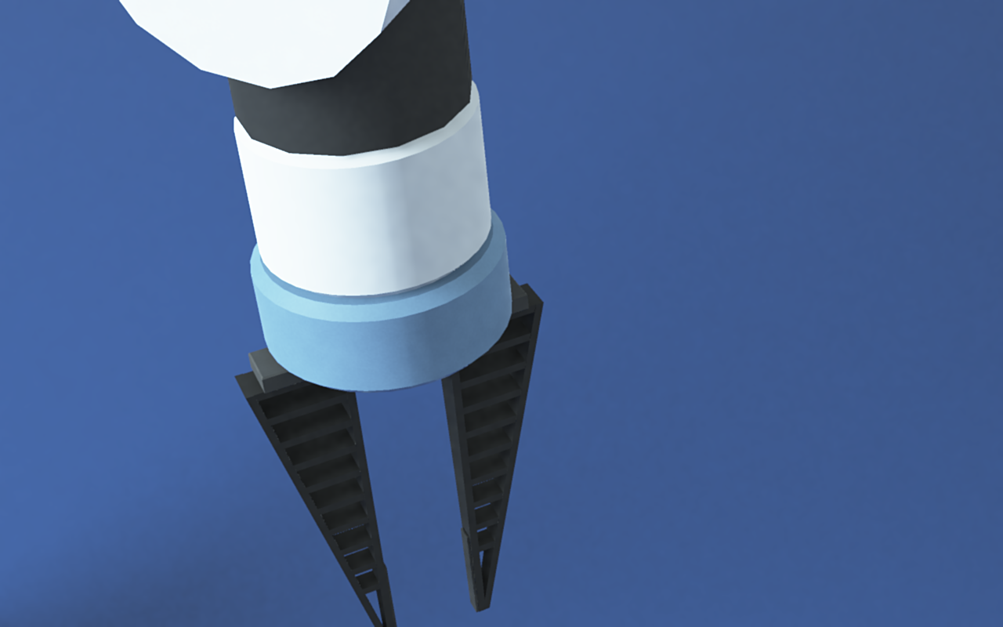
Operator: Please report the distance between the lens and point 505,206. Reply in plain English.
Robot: Approximately 1.21 metres.
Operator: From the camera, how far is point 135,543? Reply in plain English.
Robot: 0.93 metres.
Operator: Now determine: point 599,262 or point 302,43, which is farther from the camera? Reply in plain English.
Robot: Farther: point 599,262
